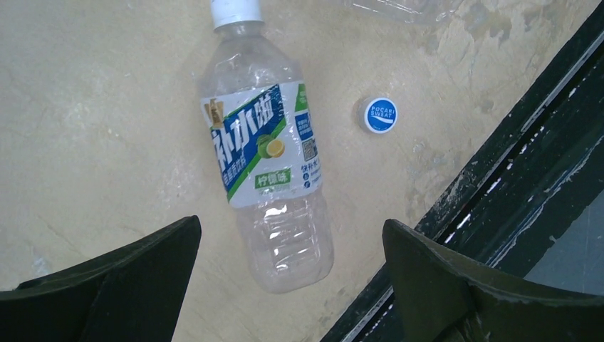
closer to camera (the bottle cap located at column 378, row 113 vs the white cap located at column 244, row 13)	the white cap
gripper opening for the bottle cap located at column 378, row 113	32 millimeters
